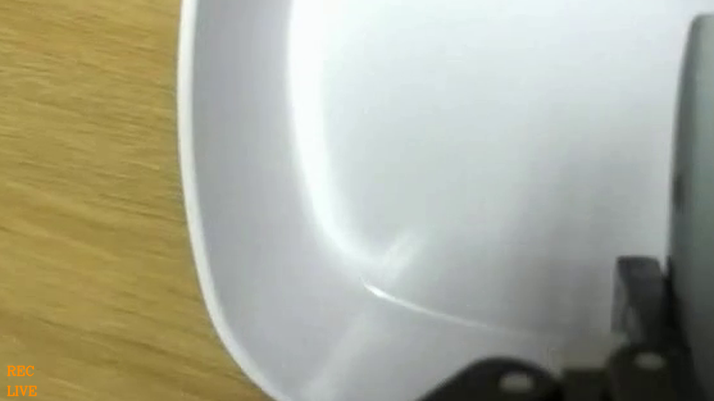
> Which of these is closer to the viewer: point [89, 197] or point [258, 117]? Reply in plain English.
Going with point [258, 117].
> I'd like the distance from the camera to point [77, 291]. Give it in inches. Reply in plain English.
The depth is 13.8 inches.
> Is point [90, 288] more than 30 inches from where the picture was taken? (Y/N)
N
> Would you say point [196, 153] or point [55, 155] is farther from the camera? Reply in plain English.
That would be point [55, 155].
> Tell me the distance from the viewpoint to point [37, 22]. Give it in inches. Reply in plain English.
The depth is 12.5 inches.
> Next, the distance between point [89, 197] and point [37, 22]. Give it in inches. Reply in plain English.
About 2.3 inches apart.
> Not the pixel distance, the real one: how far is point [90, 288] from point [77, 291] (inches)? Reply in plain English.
0.2 inches
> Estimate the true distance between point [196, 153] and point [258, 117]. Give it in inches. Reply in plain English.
1.7 inches or so.
